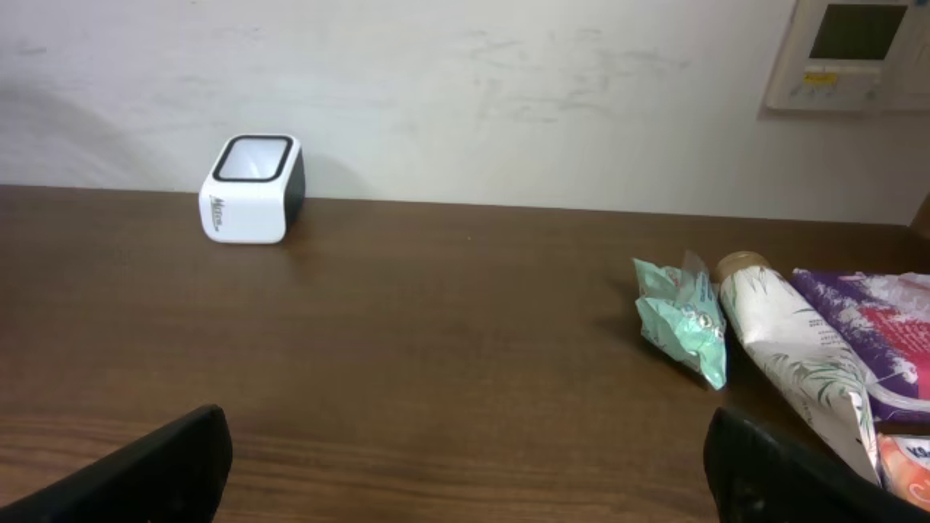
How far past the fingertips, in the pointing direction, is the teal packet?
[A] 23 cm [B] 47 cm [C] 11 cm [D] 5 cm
A
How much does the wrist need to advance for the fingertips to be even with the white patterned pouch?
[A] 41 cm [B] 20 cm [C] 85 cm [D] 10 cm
B
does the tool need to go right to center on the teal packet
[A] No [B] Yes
B
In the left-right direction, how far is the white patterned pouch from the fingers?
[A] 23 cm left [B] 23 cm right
B
